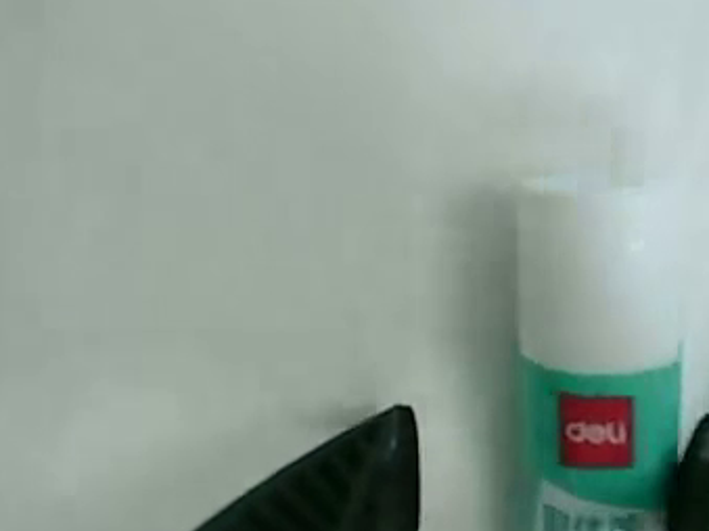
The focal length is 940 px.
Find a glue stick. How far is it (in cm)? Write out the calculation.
Position in the image: (599, 320)
Opposite edges: (525, 488), (666, 488)
Apparent size = 666 − 525 = 141 px
True size ≈ 1.9 cm
Depth = focal length × true size / apparent size = 940 × 1.9 / 141 = 12.7 cm
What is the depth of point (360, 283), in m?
0.131
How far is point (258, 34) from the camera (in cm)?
12.2
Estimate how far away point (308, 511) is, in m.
0.111
